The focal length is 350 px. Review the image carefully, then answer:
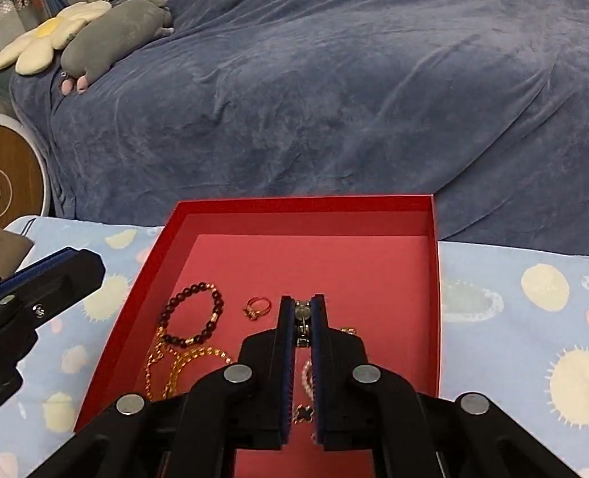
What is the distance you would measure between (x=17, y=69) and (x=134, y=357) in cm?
119.6

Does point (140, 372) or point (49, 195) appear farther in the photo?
point (49, 195)

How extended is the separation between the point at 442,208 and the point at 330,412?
676 millimetres

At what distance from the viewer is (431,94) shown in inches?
22.19

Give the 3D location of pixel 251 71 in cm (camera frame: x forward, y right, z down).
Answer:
(67.4, -9.3, -35.1)

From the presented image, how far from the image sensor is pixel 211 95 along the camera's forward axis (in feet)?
2.35

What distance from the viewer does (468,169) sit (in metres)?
0.61

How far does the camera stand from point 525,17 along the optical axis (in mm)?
562

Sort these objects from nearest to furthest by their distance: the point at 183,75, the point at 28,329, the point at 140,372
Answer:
the point at 28,329, the point at 140,372, the point at 183,75

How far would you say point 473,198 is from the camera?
2.097 ft

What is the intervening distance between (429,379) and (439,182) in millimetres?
522

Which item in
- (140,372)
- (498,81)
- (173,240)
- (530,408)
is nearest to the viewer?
(530,408)

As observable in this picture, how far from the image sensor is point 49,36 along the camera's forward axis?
0.86 meters

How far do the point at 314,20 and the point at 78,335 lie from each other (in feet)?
2.73

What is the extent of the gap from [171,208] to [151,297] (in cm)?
72.2

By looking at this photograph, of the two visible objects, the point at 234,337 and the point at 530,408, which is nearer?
the point at 530,408

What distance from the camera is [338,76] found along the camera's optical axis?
61.2cm

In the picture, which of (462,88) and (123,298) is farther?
(462,88)

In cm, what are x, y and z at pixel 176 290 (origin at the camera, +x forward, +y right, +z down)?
(32.3, -11.3, 5.0)

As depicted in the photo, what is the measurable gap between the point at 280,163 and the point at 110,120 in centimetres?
51.0

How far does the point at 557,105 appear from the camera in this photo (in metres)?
0.48

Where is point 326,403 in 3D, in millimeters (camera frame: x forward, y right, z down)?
(75, 7, 38)

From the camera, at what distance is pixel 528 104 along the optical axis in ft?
1.67
